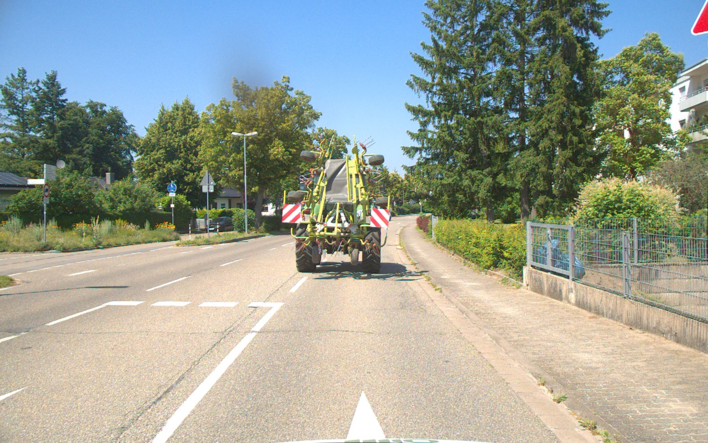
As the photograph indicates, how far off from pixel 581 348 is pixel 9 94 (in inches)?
3529

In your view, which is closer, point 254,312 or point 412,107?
point 254,312

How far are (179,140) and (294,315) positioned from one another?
5213 centimetres

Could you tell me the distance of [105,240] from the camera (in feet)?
97.0

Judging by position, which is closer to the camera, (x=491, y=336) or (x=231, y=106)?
(x=491, y=336)

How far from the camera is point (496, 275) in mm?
14452

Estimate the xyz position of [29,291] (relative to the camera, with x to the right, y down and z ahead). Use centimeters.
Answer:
(-663, 142, 1196)

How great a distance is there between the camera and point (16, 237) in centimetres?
2768

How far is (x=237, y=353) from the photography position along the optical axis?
22.2 feet

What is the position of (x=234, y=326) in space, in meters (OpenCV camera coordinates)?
(-1.74, 1.45, 8.31)

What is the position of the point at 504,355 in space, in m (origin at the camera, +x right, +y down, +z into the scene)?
(1.64, 1.48, 6.74)

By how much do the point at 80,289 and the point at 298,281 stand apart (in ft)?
15.3

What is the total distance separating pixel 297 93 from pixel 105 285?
34.8 meters

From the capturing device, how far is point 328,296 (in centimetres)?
1166

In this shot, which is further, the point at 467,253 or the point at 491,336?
the point at 467,253

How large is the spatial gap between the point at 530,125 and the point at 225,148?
20.6m

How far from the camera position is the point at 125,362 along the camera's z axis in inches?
249

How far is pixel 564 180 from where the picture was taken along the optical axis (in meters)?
34.9

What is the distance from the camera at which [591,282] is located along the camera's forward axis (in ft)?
30.6

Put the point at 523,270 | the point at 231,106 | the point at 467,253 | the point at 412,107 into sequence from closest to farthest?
the point at 523,270, the point at 467,253, the point at 412,107, the point at 231,106

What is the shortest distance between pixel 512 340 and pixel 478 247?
10.0m

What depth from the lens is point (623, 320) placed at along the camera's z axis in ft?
27.1

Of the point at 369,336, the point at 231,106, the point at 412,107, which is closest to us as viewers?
the point at 369,336
